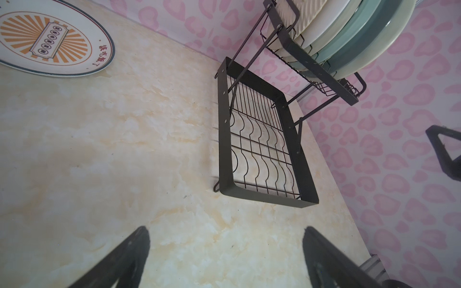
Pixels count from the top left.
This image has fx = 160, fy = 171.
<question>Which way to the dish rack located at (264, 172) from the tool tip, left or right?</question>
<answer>right</answer>
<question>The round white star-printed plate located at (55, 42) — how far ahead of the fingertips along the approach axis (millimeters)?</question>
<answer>298 mm</answer>
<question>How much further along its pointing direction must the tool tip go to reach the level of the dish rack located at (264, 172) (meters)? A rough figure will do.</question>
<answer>0.32 m</answer>
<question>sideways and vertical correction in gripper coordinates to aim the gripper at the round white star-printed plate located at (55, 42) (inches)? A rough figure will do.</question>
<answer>left 12 in; up 4 in</answer>
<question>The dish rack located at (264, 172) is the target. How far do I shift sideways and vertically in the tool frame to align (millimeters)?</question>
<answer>right 122 mm; down 189 mm</answer>
